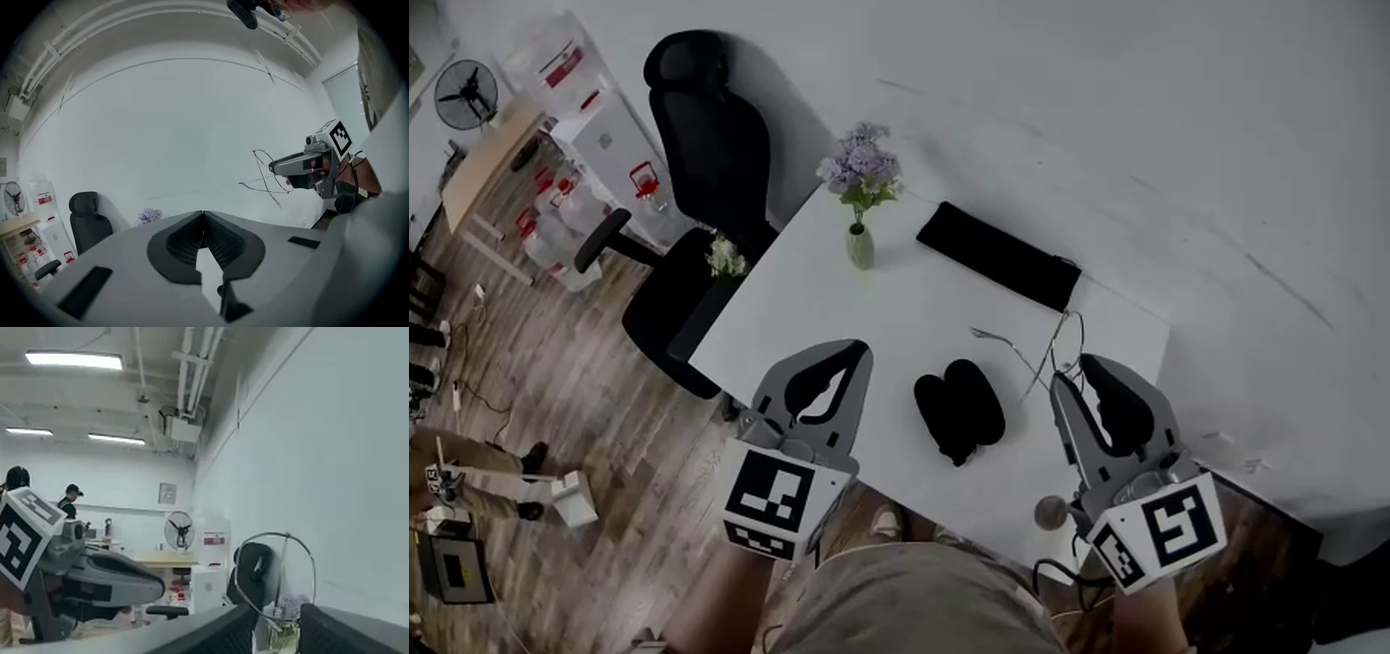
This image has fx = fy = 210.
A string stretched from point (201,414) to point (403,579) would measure 3.55 m.
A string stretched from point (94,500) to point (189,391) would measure 4.32 m.
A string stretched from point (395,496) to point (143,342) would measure 3.29 m.
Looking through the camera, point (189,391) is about 2.56 m away.
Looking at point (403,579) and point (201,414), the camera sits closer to point (403,579).
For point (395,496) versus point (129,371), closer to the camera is point (395,496).
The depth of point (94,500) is 5.68 m.
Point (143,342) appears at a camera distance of 2.66 m.
